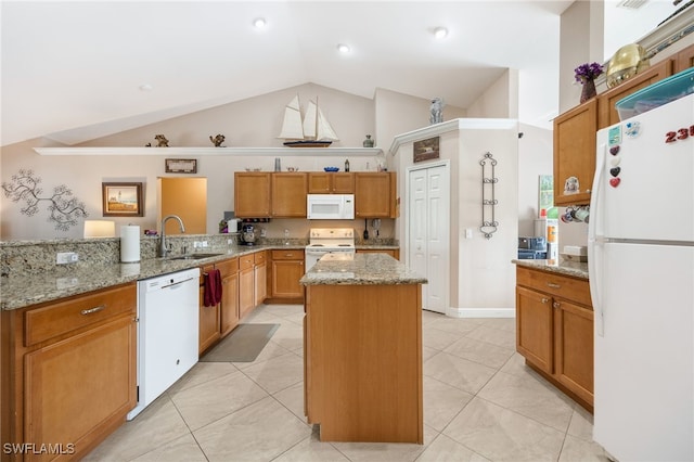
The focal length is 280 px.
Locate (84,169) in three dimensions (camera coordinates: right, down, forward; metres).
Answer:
(-5.10, -1.19, 5.44)

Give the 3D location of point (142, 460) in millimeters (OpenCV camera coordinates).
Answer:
(-1052, 1180, 1444)

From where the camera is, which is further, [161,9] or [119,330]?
[161,9]

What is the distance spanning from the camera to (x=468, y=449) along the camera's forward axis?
151 cm

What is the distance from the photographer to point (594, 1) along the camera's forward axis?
252 centimetres

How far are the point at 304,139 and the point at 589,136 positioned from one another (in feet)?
13.5

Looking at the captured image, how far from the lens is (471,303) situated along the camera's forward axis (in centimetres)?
377

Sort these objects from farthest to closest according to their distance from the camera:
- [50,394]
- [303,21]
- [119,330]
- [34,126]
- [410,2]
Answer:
[34,126] > [303,21] > [410,2] > [119,330] > [50,394]

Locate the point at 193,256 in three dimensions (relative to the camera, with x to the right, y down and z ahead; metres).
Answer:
(-1.75, 0.29, 3.21)

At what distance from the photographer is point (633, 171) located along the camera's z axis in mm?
1250

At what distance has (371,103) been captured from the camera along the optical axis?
5.60 meters

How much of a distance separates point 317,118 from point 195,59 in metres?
2.03

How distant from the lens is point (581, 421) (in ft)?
5.68

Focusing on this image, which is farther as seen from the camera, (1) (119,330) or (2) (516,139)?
(2) (516,139)

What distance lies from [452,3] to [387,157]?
2.48m

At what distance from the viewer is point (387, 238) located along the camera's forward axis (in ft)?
16.8

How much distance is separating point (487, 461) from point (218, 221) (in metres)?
5.14

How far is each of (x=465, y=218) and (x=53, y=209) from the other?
7428mm

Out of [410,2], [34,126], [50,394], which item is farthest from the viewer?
[34,126]

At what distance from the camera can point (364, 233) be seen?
513 centimetres

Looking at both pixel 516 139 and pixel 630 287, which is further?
pixel 516 139

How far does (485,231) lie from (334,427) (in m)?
3.10

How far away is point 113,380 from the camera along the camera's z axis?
1543 mm
